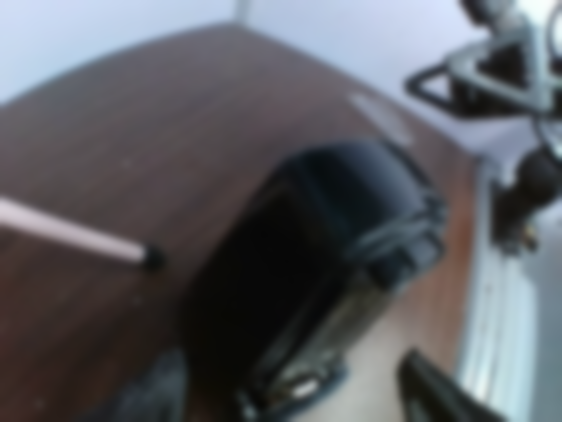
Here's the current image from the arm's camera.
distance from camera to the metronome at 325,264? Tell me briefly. About 2.3 inches from the camera.
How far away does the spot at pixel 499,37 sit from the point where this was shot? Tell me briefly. Looks like 5.6 inches.
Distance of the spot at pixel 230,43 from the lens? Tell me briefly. Depth: 21.6 inches.
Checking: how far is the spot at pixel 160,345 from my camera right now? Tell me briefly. Somewhere near 7.8 inches.
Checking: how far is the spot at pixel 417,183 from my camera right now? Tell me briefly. The depth is 2.5 inches.
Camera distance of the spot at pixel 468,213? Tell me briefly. Maybe 16.2 inches.
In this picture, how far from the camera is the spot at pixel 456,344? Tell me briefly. The depth is 10.4 inches.
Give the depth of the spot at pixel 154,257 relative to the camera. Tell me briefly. Roughly 8.6 inches from the viewpoint.
